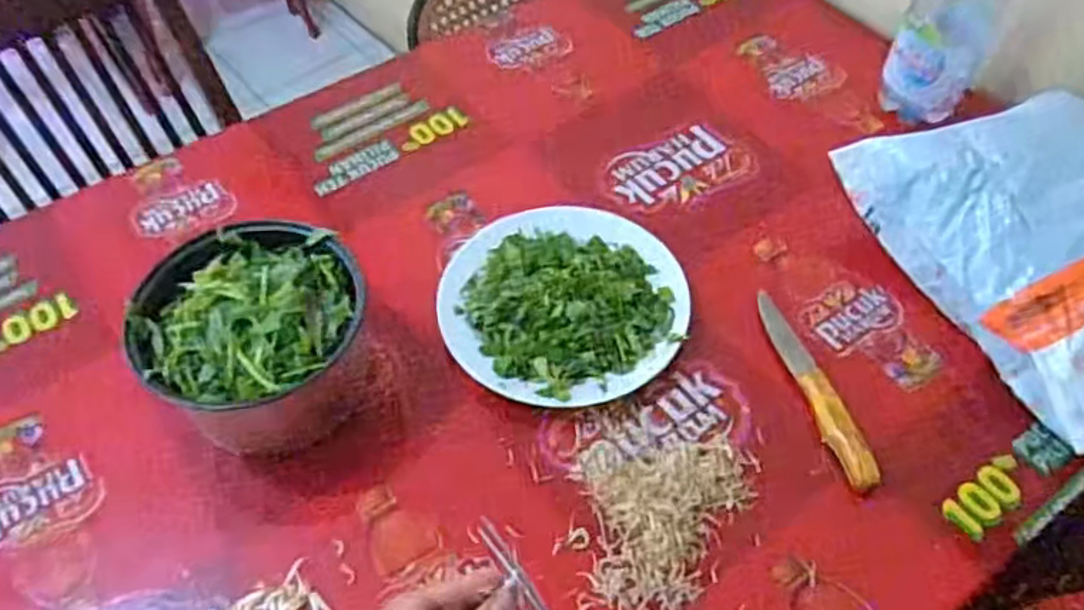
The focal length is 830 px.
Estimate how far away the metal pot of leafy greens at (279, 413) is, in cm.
67.9
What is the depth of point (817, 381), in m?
0.691
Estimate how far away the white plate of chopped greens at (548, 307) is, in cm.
74.3
